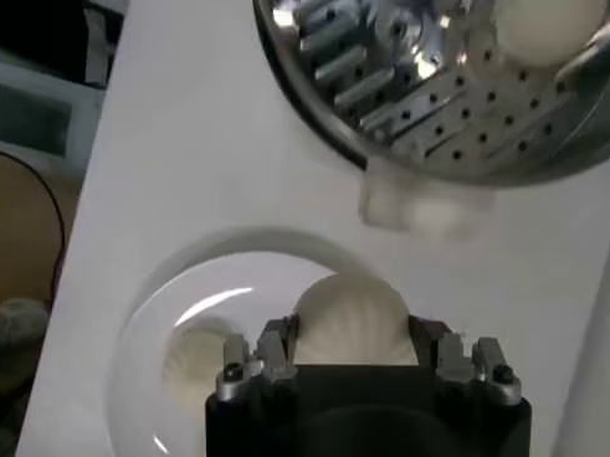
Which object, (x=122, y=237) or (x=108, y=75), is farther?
(x=108, y=75)

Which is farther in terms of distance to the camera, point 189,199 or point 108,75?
point 108,75

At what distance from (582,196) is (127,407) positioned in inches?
21.88

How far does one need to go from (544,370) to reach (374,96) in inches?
15.31

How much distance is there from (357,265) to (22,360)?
1.144 meters

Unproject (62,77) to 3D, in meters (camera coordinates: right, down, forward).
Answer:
(-0.516, -0.322, 0.905)

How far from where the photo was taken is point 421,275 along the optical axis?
0.453m

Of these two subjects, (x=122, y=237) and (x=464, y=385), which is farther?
(x=122, y=237)

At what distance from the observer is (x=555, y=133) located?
304mm

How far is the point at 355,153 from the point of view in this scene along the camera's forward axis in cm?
28.0

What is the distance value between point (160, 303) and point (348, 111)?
27.2 centimetres

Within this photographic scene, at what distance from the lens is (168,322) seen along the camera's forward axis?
1.417 feet

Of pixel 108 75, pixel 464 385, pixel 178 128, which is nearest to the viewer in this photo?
pixel 464 385

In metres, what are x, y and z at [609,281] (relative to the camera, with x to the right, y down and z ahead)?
(0.362, 0.063, 0.454)

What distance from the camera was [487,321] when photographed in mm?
456

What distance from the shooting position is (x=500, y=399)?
0.141 meters

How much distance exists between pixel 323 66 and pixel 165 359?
335 mm

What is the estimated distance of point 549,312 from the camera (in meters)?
0.456

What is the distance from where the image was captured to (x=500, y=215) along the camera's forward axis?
45.1 cm

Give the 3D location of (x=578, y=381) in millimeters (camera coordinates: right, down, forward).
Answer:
(327, 183, 459)

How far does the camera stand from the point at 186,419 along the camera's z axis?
0.447 m

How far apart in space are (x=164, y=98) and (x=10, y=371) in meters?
1.090

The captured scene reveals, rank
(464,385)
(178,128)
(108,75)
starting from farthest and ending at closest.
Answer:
(108,75) → (178,128) → (464,385)
